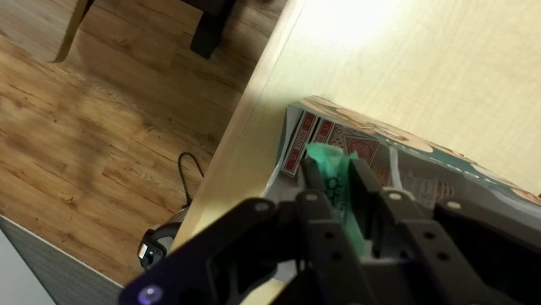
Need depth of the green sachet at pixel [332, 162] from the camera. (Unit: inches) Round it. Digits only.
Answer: 7
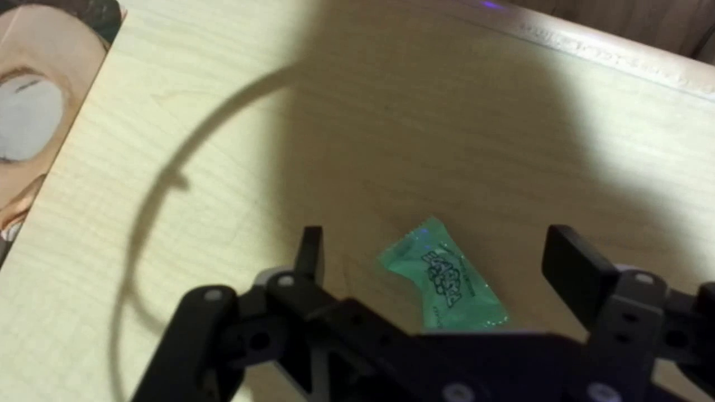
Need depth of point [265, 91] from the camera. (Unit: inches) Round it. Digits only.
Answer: 9
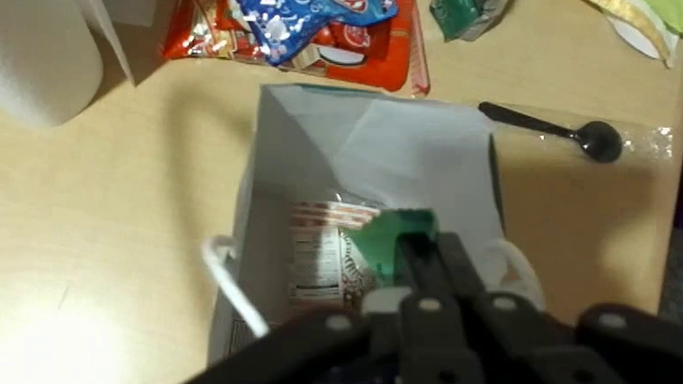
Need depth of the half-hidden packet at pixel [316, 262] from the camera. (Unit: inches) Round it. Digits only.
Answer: 19
